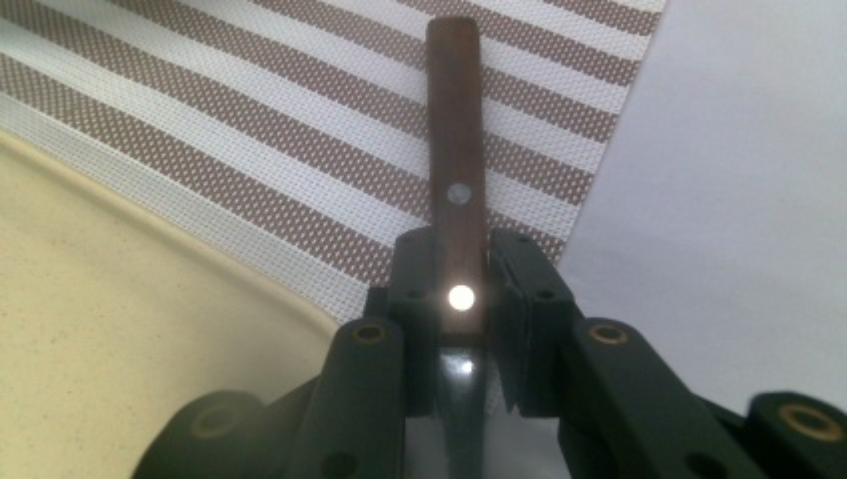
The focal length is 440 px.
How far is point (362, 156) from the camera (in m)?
0.124
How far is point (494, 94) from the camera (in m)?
0.130
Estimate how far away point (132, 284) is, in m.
0.110
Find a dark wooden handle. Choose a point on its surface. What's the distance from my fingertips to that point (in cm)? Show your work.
Where the fingertips would meet: at (456, 272), depth ≈ 11.2 cm
Dark wooden handle: at (456, 164), depth ≈ 9.7 cm
Ahead = object depth - fingertip depth = 9.7 - 11.2 = -1.5 cm
Right of the fingertips ≈ -0.1 cm
Down from the fingertips ≈ -2.5 cm
Total distance = √(ahead² + right² + down²) = √((-1.5)² + (-0.1)² + (-2.5)²) = 2.9 cm
